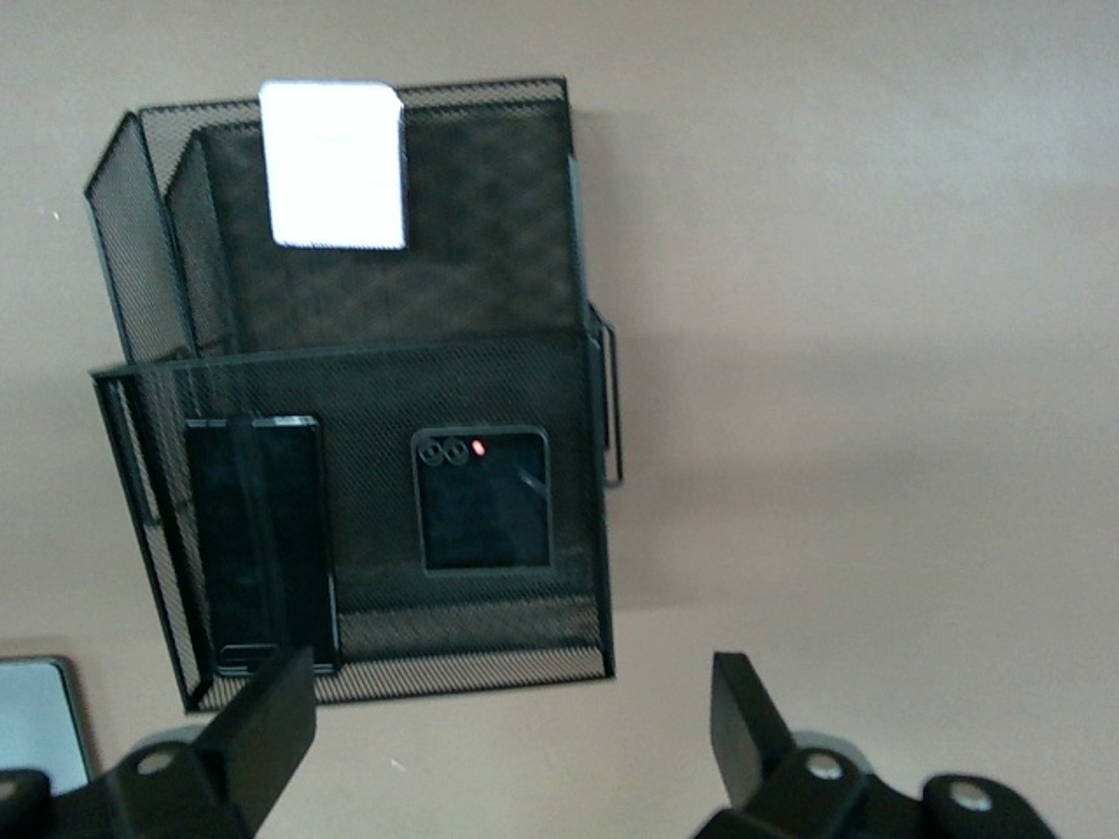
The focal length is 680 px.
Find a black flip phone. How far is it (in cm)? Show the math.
Pixel: (257, 485)
Edge pixels: (200, 551), (327, 540)
Size in pixels = sqrt((327 - 200)^2 + (551 - 540)^2) = 127 px
Actual size ≈ 7.2 cm
Depth = focal length * actual size / size in pixels = 680 * 7.2 / 127 = 38.6 cm
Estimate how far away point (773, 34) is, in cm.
43.5
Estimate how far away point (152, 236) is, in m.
0.382
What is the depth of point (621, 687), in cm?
55.9
